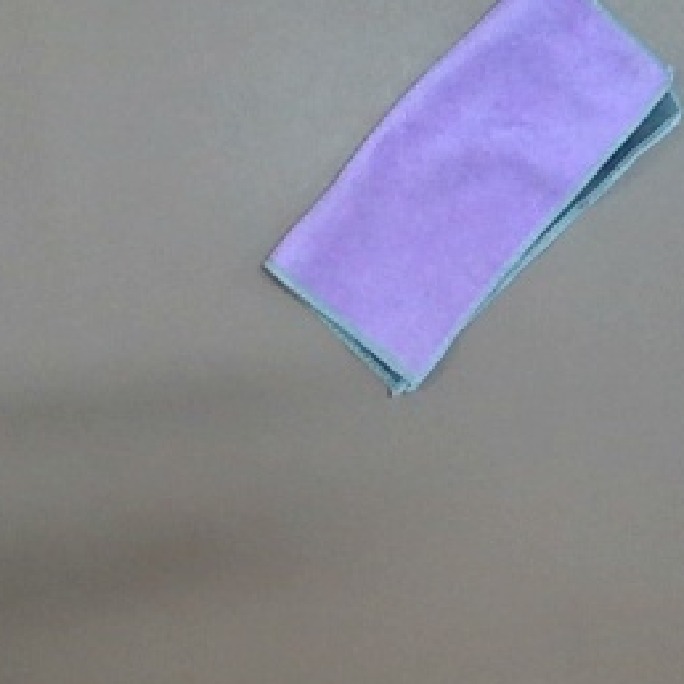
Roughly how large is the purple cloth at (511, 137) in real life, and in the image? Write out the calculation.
Actual span ≈ 23.8 cm
Endpoints: (329, 324), (620, 27)
Span in the image = √((620 - 329)² + (324 - 27)²) = 416 px
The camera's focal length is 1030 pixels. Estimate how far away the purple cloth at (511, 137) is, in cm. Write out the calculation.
Depth = focal length × actual span / span in the image = 1030 × 23.8 / 416 = 58.9 cm
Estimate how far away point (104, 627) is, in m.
0.649
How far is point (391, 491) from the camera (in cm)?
63.4
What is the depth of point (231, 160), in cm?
59.8
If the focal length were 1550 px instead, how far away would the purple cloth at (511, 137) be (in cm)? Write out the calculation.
Depth = focal length × actual span / span in the image = 1550 × 23.8 / 416 = 88.7 cm
